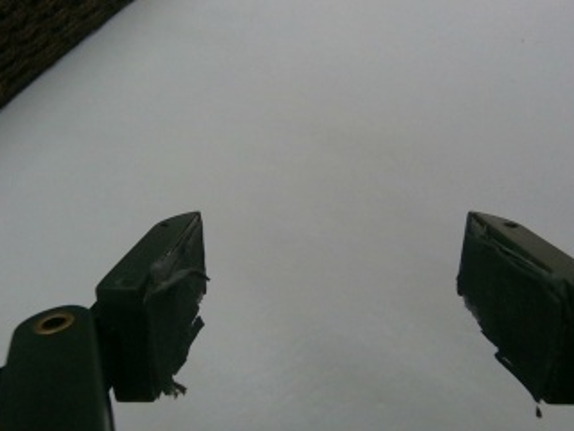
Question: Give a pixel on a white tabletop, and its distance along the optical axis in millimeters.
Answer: (350,108), 244 millimeters

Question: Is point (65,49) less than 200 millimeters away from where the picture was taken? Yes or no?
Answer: no

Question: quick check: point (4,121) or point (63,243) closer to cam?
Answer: point (63,243)

